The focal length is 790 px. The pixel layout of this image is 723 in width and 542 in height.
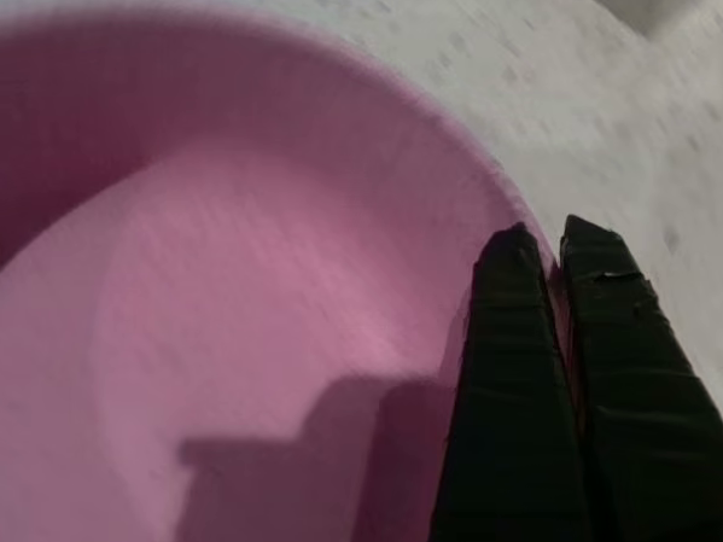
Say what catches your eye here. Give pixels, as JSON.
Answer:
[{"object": "pink bowl", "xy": [86, 378]}]

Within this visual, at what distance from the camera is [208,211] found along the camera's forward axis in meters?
0.171

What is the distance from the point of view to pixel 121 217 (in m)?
0.172

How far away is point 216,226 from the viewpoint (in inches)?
6.74

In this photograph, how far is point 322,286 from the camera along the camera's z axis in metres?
0.169

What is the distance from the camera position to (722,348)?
16.7 centimetres

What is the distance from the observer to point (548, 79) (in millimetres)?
196

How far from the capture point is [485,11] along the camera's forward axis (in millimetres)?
206
